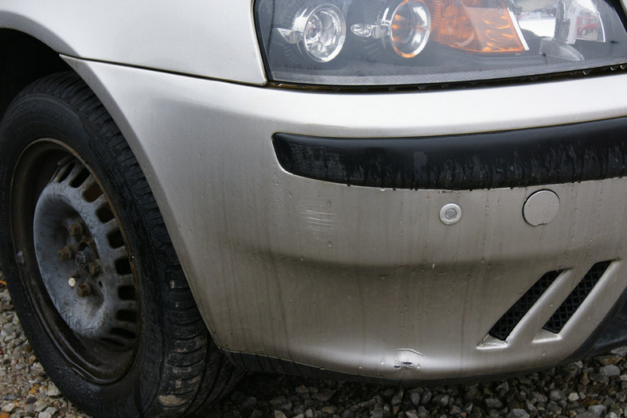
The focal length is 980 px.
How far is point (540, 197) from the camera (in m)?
1.184
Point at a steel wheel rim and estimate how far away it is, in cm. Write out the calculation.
Location: (37, 270)
Opposite edges: (37, 141), (111, 382)
Size in pixels = sqrt((111 - 37)^2 + (382 - 141)^2) = 252 px
Actual size: about 41.7 cm
Depth = focal length * actual size / size in pixels = 980 * 41.7 / 252 = 162.2 cm
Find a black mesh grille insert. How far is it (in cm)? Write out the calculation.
Location: (522, 306)
Opposite edges: (494, 337), (556, 270)
Size in pixels = sqrt((556 - 494)^2 + (337 - 270)^2) = 91 px
Actual size: about 11.9 cm
Depth = focal length * actual size / size in pixels = 980 * 11.9 / 91 = 128.2 cm
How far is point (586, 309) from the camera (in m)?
1.295
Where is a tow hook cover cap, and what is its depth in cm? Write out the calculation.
Location: (541, 208)
Opposite edges: (525, 220), (556, 194)
Size in pixels = sqrt((556 - 525)^2 + (220 - 194)^2) = 40 px
Actual size: about 4.9 cm
Depth = focal length * actual size / size in pixels = 980 * 4.9 / 40 = 120.0 cm
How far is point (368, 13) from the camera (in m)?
1.211
